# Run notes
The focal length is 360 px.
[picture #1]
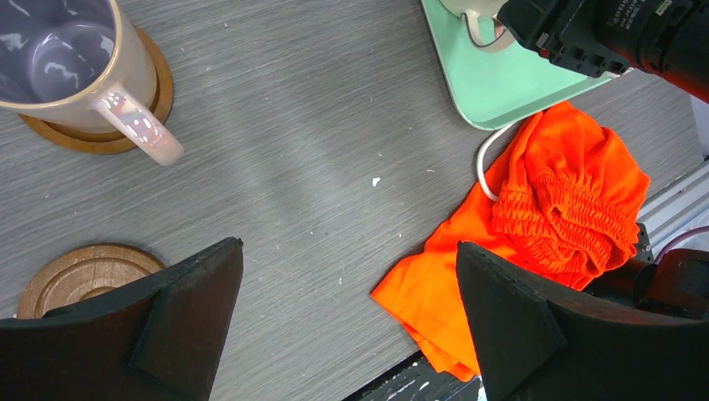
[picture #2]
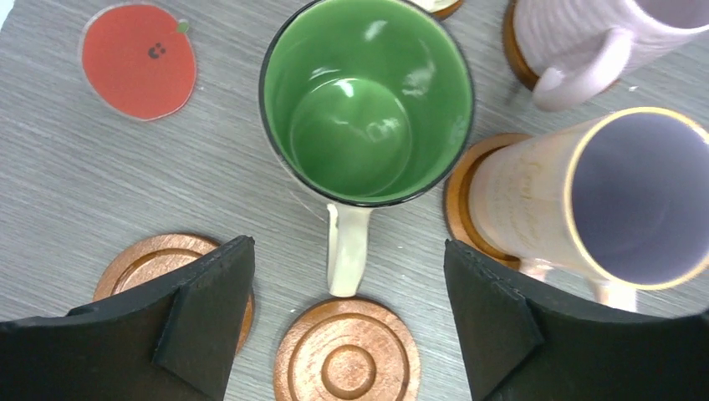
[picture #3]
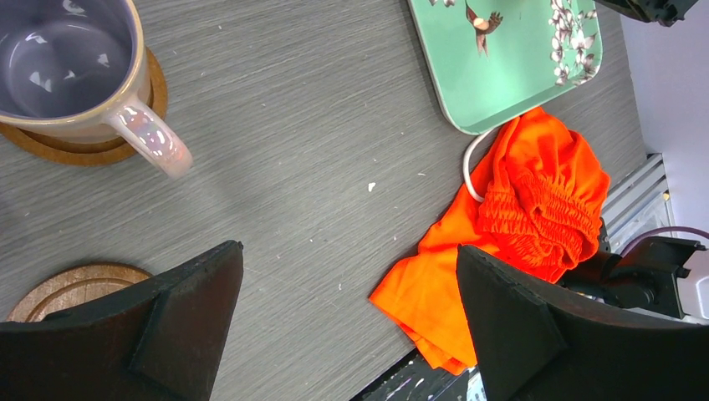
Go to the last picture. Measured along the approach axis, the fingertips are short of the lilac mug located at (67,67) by 15.5 centimetres.
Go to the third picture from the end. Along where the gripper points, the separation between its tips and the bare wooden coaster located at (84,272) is 5.5 centimetres.
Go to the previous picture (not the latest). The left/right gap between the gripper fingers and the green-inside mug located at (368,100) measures 1.3 centimetres right.
